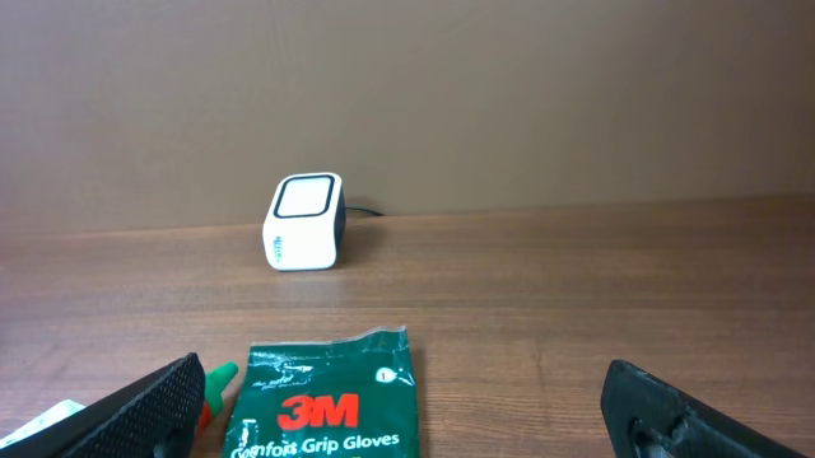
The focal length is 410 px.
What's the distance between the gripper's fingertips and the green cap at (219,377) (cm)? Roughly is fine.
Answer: 29
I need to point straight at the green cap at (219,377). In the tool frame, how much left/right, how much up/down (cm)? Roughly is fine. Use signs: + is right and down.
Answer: [-15, 17]
